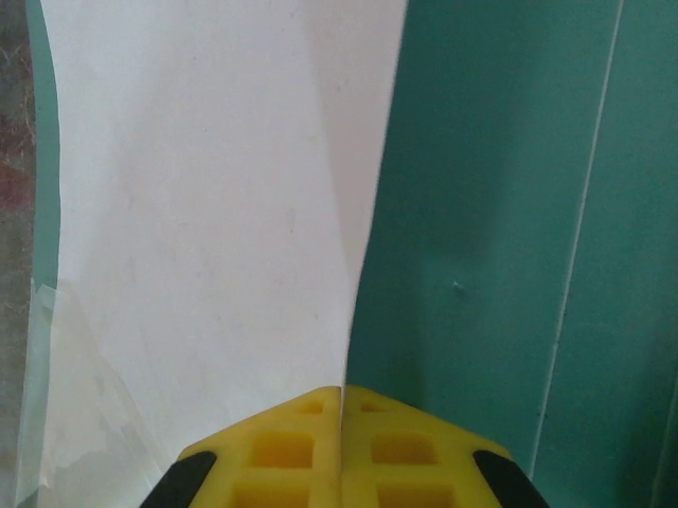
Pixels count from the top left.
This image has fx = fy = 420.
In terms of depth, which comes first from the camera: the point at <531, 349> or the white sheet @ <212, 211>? the point at <531, 349>
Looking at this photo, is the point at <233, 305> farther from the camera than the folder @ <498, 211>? yes
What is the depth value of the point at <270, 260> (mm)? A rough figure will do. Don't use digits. one hundred twenty-two millimetres
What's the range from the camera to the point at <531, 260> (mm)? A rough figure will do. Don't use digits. eighty-six millimetres
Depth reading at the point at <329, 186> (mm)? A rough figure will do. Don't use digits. one hundred ten millimetres
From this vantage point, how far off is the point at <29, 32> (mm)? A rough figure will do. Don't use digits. one hundred ninety-nine millimetres
